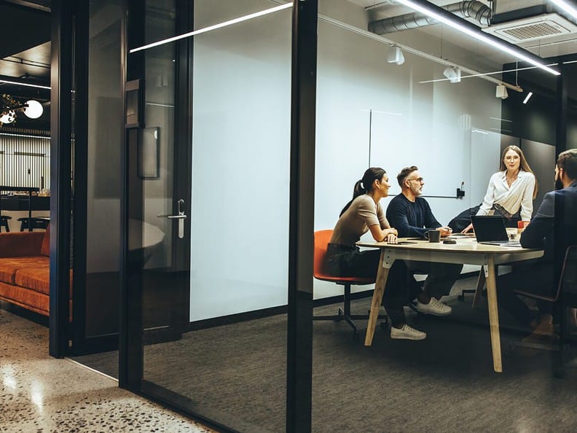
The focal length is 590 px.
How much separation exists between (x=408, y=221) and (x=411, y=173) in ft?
0.64

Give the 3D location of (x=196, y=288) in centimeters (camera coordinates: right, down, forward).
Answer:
(-46, 36, 299)

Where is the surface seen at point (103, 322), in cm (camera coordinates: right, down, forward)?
(-133, 77, 432)

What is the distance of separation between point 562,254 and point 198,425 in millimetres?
2044

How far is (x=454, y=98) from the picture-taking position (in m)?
1.89

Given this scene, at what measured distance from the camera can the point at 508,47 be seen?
1767 mm

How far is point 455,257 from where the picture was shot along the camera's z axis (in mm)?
1977

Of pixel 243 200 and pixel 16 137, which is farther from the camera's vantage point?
pixel 16 137

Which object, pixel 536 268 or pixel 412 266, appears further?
pixel 412 266

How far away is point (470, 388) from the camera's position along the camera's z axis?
1911 mm

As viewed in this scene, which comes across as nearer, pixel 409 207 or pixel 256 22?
pixel 409 207

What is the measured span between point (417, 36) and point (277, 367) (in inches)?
59.4

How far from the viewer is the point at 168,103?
3.24m

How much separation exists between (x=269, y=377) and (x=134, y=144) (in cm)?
163

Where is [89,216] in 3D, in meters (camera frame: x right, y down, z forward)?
(-1.42, 0.00, 4.28)

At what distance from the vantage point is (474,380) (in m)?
1.90

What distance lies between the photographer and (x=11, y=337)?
4772mm

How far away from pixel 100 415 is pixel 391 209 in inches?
76.8

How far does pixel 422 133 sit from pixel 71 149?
2.98 meters

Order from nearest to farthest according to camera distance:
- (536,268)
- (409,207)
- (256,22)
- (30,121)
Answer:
(536,268) < (409,207) < (256,22) < (30,121)

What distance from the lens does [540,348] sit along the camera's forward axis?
170 cm

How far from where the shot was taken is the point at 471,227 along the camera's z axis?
1.89m

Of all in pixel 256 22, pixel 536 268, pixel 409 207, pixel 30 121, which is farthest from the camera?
pixel 30 121
